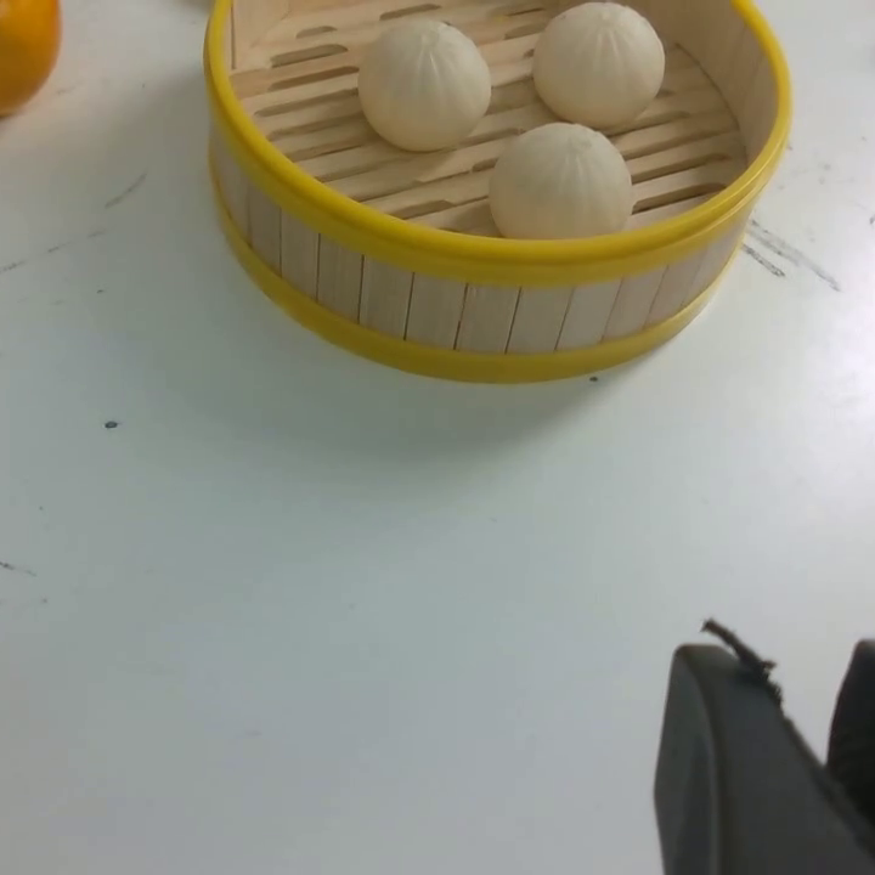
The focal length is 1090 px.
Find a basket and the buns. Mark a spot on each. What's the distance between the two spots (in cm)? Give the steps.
Basket: pixel (494, 259), depth ≈ 35.8 cm
Buns: pixel (558, 180), depth ≈ 38.1 cm
Gap in the image plane ≈ 4.0 cm
Depth gap = 38.1 − 35.8 = 2.3 cm
Total distance = √(gap in the image plane² + depth gap²) = √(4.0² + 2.3²) = 4.6 cm
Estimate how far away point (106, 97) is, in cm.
48.9
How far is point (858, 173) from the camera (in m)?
0.507
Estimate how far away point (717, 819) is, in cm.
8.9
